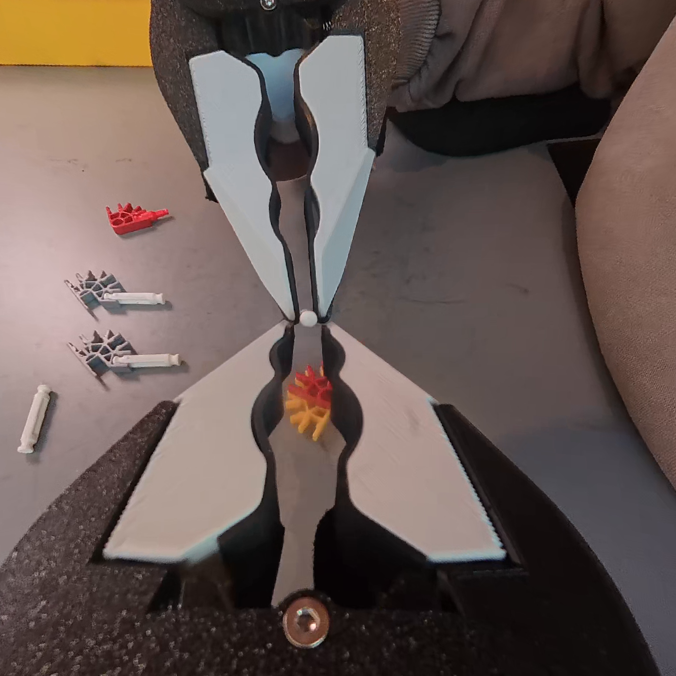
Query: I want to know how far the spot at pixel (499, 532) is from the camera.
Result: approx. 0.067 m
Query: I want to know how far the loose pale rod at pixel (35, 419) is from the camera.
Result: approx. 0.175 m
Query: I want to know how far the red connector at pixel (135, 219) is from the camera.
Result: approx. 0.254 m
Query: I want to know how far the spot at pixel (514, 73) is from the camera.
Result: approx. 0.291 m
